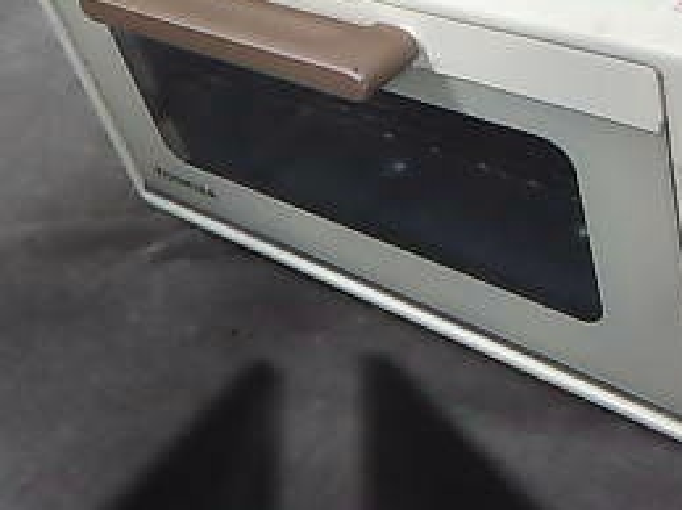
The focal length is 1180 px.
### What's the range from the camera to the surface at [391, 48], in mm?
352 mm

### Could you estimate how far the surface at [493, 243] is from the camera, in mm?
422 mm

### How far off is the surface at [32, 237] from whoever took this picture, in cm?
62.6 cm

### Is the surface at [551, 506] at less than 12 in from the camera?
Nope

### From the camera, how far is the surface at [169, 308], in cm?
56.6 cm

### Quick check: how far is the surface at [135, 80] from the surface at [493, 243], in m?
0.181 m

